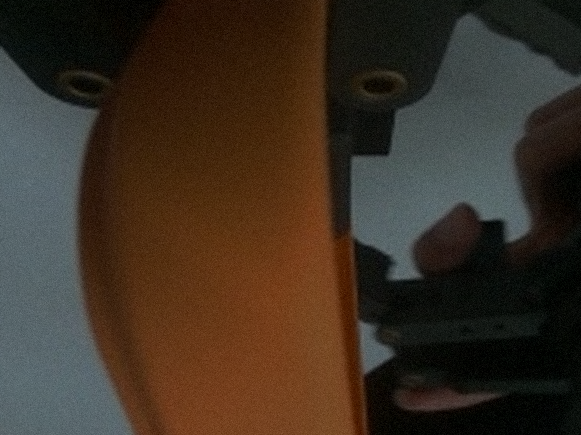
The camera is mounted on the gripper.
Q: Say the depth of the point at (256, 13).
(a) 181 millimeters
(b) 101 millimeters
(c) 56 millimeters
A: c
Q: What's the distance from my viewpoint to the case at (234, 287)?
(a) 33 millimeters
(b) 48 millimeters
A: b
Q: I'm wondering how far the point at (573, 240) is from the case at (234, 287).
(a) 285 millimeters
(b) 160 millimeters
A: b
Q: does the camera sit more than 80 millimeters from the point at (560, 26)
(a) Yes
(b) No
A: a
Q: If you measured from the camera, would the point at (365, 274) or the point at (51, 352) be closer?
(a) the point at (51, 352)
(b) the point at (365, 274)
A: b
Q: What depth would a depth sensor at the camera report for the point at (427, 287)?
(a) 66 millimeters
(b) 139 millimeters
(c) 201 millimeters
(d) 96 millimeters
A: c
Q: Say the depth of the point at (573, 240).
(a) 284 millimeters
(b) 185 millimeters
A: b
